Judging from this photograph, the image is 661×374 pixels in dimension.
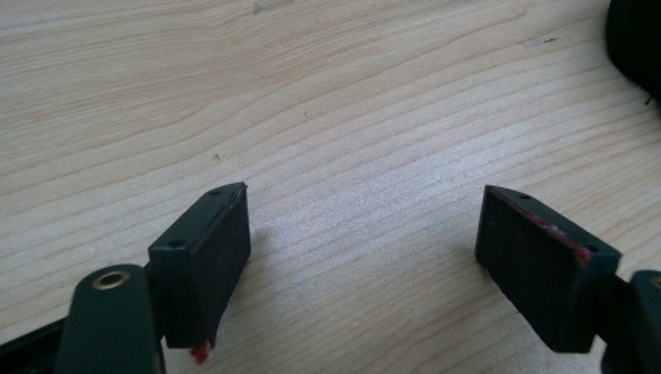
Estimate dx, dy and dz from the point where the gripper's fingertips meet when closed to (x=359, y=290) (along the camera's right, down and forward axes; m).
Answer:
(-0.001, 0.025, -0.012)

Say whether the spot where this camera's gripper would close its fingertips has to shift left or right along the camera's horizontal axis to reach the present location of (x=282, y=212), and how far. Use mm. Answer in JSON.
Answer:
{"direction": "left", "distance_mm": 26}

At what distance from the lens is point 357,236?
0.109m

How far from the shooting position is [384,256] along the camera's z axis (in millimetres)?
106

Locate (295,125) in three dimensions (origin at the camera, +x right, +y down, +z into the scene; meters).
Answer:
(-0.014, -0.025, 0.130)

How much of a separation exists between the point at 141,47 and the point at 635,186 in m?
0.207

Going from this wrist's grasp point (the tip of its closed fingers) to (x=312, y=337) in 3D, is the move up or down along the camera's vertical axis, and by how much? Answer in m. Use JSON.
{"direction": "down", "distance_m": 0.036}

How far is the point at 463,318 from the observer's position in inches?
3.81

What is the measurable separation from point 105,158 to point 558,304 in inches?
5.68

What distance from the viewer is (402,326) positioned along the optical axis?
3.77 inches

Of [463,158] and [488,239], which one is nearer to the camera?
[488,239]

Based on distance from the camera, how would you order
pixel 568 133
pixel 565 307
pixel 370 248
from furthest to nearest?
pixel 568 133 > pixel 370 248 > pixel 565 307

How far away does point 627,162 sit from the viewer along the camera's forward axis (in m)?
0.123

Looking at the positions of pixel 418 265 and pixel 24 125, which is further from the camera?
pixel 24 125

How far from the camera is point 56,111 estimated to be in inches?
5.24

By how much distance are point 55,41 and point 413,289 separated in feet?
0.616

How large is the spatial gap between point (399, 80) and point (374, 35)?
0.099 ft

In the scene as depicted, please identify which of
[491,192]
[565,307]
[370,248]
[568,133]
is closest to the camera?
[565,307]

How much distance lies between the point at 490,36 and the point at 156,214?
160 mm

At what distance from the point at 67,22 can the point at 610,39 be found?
253mm

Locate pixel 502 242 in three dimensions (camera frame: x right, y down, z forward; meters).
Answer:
(0.041, 0.013, 0.081)

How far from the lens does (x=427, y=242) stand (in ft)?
0.354

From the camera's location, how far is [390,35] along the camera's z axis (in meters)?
0.156

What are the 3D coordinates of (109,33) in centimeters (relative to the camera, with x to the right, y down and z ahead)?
(-10.4, -7.3, 15.6)

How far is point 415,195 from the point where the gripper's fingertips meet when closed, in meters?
0.020

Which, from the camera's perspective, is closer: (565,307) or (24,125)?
(565,307)

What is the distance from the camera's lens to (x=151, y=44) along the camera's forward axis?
0.499ft
